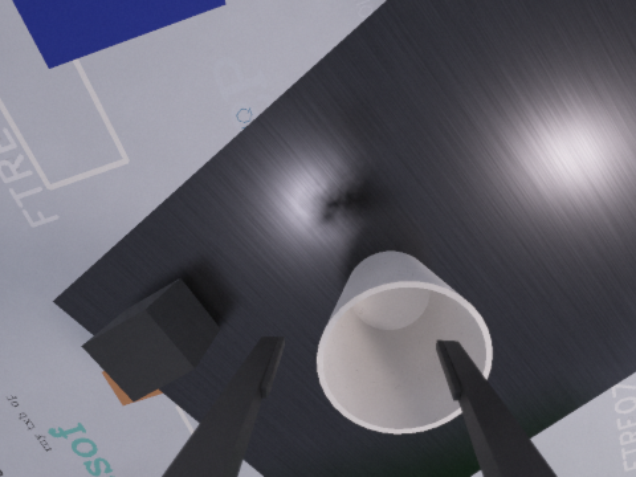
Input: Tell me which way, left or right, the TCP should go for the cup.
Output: Right.
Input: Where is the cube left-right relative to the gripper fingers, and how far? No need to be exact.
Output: 119 millimetres to the left, roughly.
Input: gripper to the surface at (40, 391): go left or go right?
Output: Should be left.
